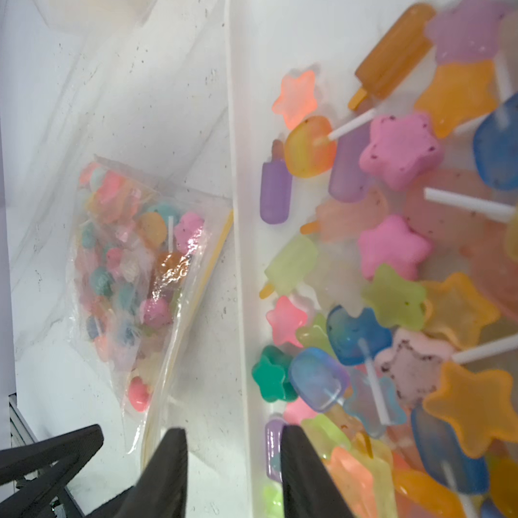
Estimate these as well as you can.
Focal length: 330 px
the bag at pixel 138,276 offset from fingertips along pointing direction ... 13.3 centimetres
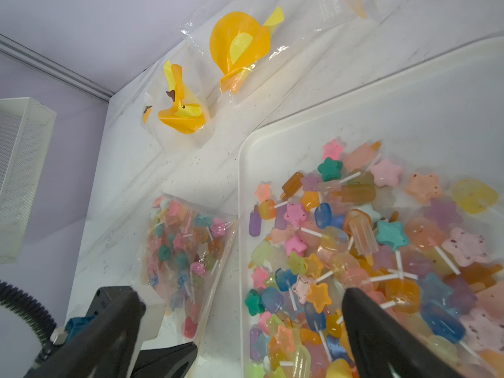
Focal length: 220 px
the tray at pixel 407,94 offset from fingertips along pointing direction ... 15.0 centimetres
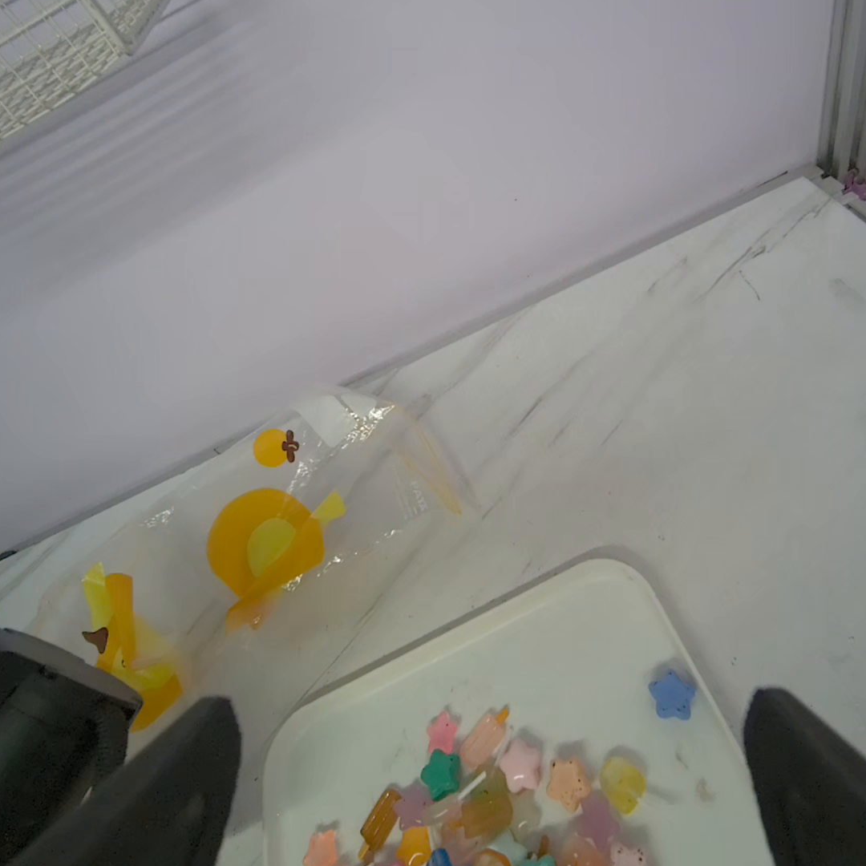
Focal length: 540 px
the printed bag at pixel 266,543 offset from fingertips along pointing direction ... 26.2 centimetres
